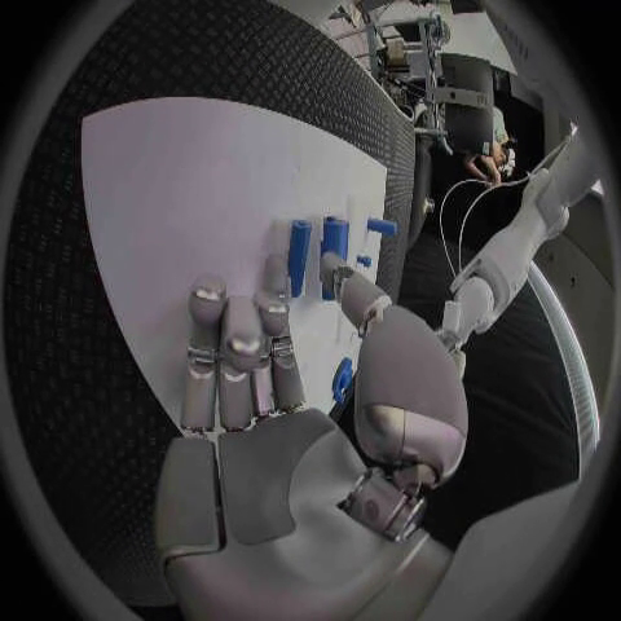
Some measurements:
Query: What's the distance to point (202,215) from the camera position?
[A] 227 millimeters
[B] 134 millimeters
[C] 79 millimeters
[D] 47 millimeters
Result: C
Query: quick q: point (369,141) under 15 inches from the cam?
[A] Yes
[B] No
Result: A
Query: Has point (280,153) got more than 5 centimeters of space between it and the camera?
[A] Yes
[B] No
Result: A
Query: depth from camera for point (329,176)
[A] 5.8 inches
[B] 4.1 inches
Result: A
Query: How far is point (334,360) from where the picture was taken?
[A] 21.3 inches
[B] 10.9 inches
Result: B
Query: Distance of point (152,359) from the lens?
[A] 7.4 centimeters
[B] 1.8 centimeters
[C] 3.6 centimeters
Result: A
